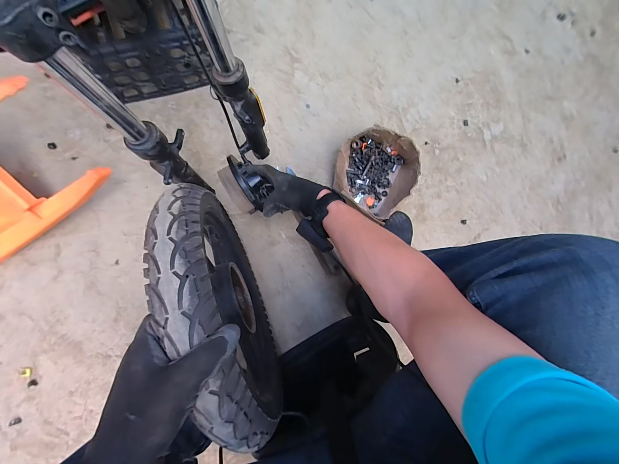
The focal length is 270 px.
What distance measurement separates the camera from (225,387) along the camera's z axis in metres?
0.253

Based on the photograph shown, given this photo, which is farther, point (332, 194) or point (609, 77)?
point (609, 77)

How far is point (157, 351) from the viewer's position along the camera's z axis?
0.237 meters

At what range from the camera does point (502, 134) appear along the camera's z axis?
2.419 ft

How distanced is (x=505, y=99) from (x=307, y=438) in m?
0.933

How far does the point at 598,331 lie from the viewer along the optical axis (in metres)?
0.194

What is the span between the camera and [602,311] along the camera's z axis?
194 millimetres

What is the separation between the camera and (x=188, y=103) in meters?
0.628

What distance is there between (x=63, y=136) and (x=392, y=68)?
0.812 m

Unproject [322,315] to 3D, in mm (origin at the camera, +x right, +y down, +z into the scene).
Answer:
(31, 207, 655)

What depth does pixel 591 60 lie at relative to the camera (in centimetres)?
79.7

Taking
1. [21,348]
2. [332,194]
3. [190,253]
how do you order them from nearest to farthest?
[190,253] → [332,194] → [21,348]

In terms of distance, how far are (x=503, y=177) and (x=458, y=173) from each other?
0.133 meters

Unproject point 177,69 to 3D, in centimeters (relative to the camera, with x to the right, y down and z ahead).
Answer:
(-29.2, -35.8, 58.5)

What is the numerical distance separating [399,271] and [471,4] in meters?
0.867

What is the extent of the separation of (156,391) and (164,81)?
2.074ft

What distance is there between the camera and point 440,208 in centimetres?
69.8

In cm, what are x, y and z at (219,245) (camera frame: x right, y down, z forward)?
(-16.8, 2.6, 49.4)

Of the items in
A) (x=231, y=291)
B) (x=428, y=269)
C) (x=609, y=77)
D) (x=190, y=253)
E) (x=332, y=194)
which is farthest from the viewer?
(x=609, y=77)

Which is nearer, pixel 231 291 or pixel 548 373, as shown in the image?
pixel 548 373

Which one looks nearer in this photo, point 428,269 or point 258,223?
point 428,269

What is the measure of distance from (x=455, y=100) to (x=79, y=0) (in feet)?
2.698

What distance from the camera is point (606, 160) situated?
0.792 metres
